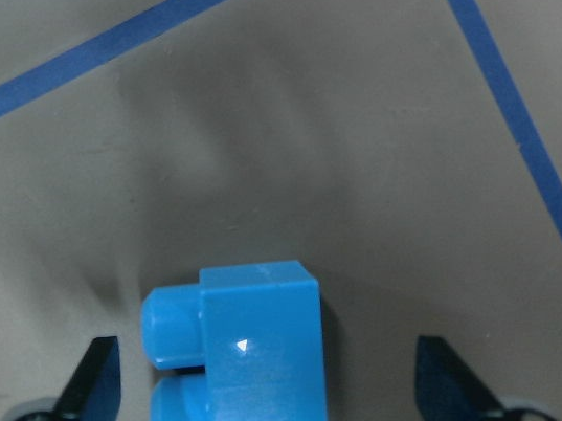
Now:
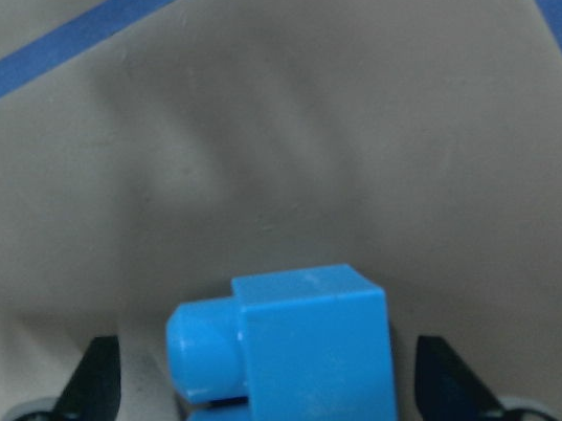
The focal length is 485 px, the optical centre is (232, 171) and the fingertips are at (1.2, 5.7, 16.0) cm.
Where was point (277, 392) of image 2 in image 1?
[227, 362]
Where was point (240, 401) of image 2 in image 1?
[199, 370]
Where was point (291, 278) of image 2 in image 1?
[249, 269]
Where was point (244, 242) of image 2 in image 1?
[213, 238]
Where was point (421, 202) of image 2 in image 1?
[362, 210]
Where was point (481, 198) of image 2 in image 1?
[414, 209]
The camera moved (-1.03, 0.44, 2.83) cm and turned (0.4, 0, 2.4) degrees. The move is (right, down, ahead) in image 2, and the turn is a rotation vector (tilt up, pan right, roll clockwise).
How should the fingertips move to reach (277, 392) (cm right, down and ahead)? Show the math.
In image 1: (227, 362)
Lens distortion: small
Without the rotation = (227, 362) rotated by (-0.4, 0, -2.4) degrees = (235, 366)
Shift in x = 235 - 277 = -42 px
Pixels from centre = 235 - 232 = 3 px
Depth = (focal length · move right - pixels from centre · move ahead) / shift = (485 · (-1.03) - 3 · 2.83) / (-42) = (-499.55 - 8.49) / (-42) = -508.04 / (-42) = 12.1 cm
Right of the camera = (x - centre x) · depth / focal length = (277 - 232) · 12.1 / 485 = 1.1 cm
Down from the camera = (y - centre y) · depth / focal length = (392 - 171) · 12.1 / 485 = 5.5 cm
Offset = (right, down, depth) - fingertips = (1.1, 5.5, 12.1) - (1.2, 5.7, 16.0) = (-0.1, -0.2, -3.9) cm
Would closing now pinch that exact spot? maybe
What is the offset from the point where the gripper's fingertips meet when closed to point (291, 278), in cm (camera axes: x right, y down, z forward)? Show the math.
In image 1: (249, 269)
Lens distortion: small
Without the rotation = (249, 269) rotated by (-0.4, 0, -2.4) degrees = (253, 272)
Shift in x = 253 - 291 = -38 px
Pixels from centre = 253 - 232 = 21 px
Depth = (focal length · move right - pixels from centre · move ahead) / shift = (485 · (-1.03) - 21 · 2.83) / (-38) = (-499.55 - 59.43) / (-38) = -558.98 / (-38) = 14.7 cm
Right of the camera = (x - centre x) · depth / focal length = (291 - 232) · 14.7 / 485 = 1.8 cm
Down from the camera = (y - centre y) · depth / focal length = (278 - 171) · 14.7 / 485 = 3.2 cm
Offset = (right, down, depth) - fingertips = (1.8, 3.2, 14.7) - (1.2, 5.7, 16.0) = (0.6, -2.5, -1.3) cm
Would closing now pinch that exact spot? no
